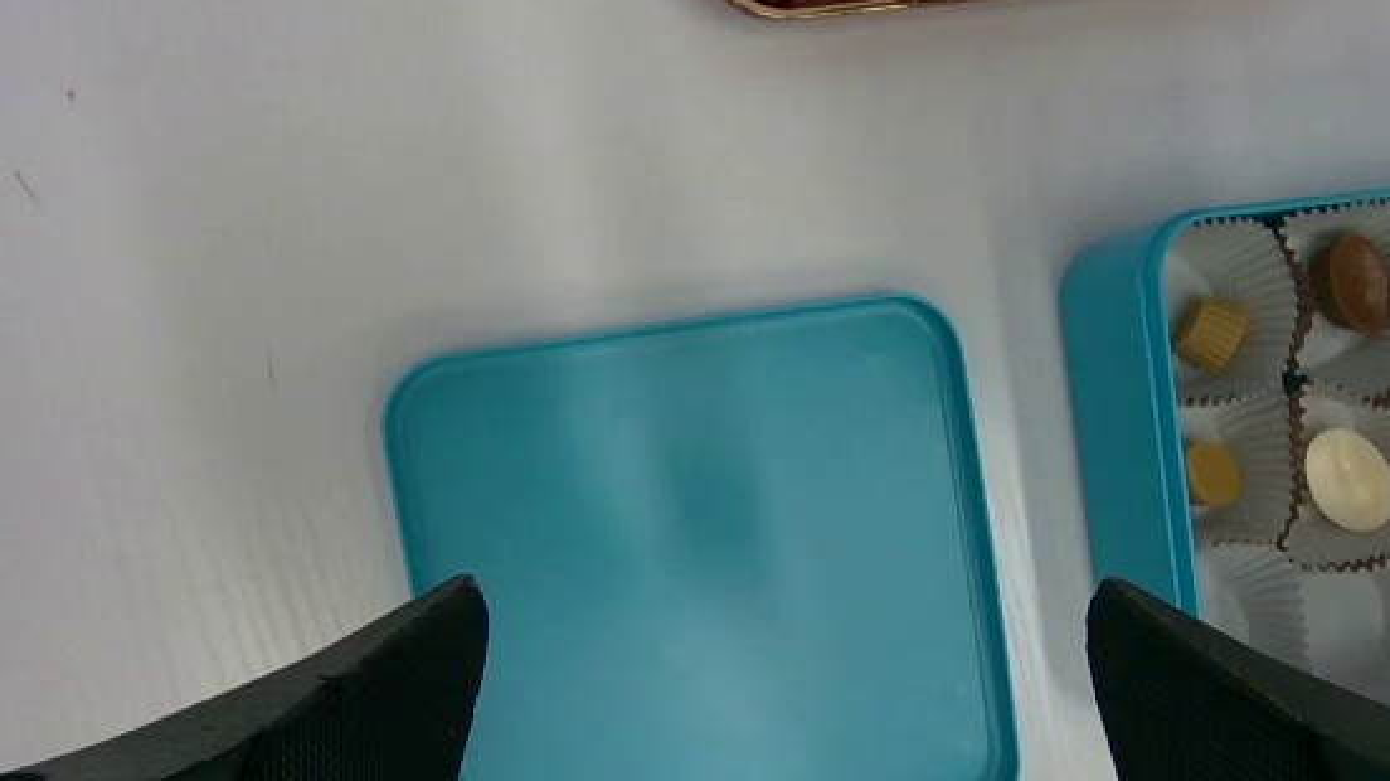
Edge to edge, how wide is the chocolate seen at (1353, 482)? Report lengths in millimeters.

31 millimeters.

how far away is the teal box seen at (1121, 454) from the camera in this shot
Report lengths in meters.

0.326 meters.

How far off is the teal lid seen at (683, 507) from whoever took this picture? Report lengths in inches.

12.7 inches.

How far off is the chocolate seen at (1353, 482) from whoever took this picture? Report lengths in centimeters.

35.7 centimeters.

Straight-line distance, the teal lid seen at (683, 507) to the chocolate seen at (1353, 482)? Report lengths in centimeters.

24.1 centimeters.

